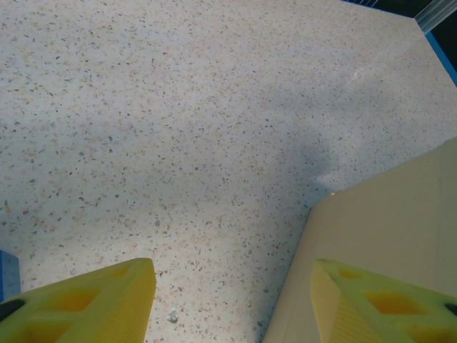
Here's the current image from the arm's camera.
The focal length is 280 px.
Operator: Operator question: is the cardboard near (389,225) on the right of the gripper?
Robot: yes
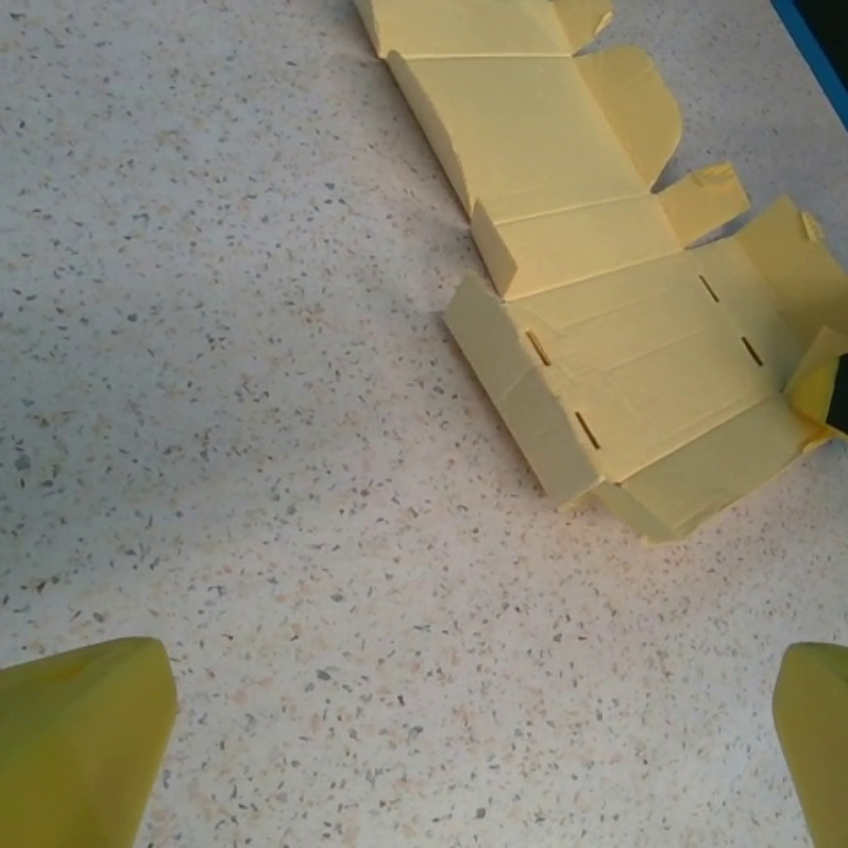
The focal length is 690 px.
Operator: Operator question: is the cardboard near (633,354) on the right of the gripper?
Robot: yes
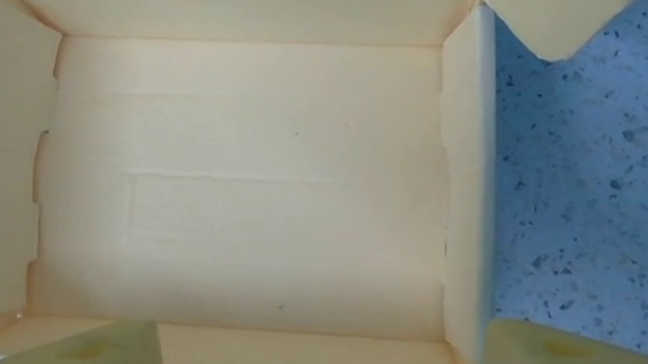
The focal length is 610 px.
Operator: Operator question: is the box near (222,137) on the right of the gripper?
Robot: no
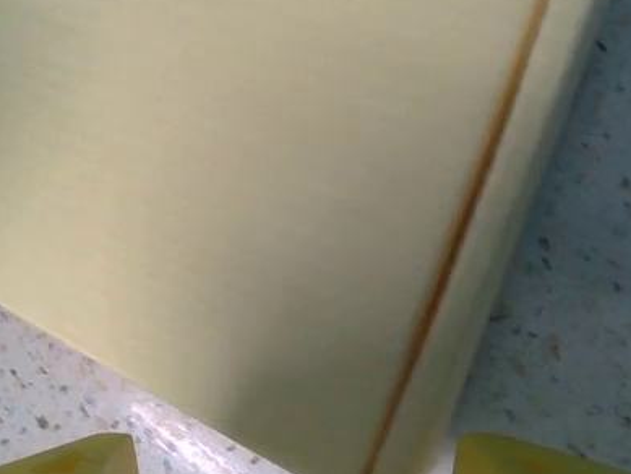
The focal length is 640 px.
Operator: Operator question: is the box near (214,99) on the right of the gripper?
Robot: no
